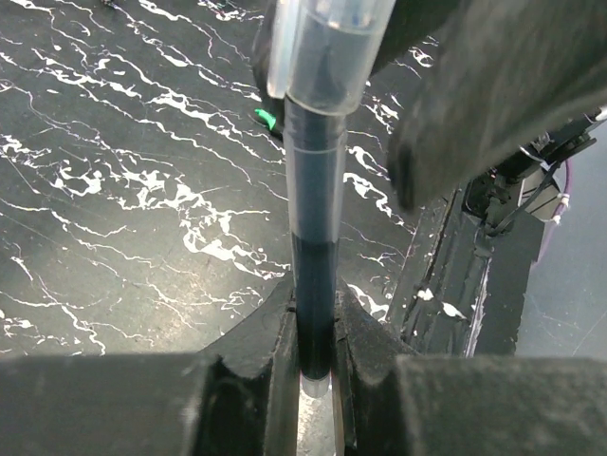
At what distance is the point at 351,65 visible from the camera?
68 mm

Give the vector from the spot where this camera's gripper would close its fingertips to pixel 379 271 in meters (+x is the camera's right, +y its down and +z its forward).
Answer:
(0.078, 0.027, 0.290)

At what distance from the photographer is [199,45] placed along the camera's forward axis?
1.648 ft

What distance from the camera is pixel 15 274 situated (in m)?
0.353

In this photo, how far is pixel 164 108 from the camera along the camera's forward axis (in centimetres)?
45.4

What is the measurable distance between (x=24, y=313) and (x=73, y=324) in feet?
0.127

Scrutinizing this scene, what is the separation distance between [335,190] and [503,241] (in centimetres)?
47.7

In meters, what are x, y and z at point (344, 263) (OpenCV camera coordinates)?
(0.044, 0.038, 0.432)

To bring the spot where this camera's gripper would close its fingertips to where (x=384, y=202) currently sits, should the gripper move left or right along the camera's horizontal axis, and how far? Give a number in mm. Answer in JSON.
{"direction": "right", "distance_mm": 91}

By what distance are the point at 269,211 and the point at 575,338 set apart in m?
0.388

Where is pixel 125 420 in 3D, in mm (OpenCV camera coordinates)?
(-14, 15, 31)

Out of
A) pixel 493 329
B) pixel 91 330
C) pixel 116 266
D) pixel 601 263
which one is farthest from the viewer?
pixel 601 263

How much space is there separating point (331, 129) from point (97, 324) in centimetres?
34.6

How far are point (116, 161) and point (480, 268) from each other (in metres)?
0.415

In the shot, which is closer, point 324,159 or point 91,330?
point 324,159

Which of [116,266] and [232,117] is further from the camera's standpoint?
[232,117]

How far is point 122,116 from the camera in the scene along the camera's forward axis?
1.437 ft

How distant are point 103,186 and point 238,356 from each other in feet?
1.239

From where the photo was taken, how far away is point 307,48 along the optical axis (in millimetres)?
66

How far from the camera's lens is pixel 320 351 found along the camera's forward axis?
11.1 cm

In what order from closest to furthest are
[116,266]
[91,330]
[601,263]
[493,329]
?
[91,330]
[116,266]
[493,329]
[601,263]

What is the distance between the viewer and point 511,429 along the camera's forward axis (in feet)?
0.097

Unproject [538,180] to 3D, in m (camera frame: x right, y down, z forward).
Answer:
(0.323, -0.066, 0.548)

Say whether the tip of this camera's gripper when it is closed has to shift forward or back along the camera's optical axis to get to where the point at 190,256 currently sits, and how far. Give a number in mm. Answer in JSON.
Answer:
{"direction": "forward", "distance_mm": 246}

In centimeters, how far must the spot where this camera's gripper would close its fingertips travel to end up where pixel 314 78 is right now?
9.2

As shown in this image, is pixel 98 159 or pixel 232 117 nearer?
pixel 98 159

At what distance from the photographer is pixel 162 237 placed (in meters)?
0.397
